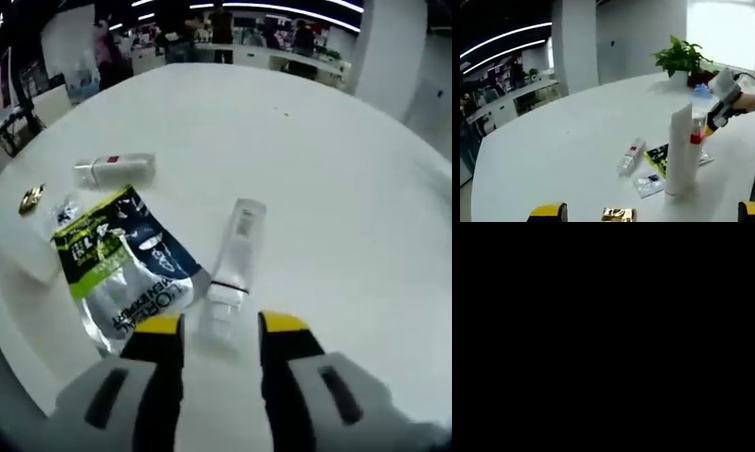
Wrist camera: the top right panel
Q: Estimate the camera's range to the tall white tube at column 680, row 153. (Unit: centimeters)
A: 18.2 centimeters
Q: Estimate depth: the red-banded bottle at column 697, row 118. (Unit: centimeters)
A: 20.4 centimeters
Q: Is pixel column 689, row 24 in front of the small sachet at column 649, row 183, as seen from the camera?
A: nope
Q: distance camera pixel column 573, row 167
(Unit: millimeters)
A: 384 millimeters
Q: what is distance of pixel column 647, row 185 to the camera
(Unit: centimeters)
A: 28.3 centimeters
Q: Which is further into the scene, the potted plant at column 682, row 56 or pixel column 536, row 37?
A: pixel column 536, row 37
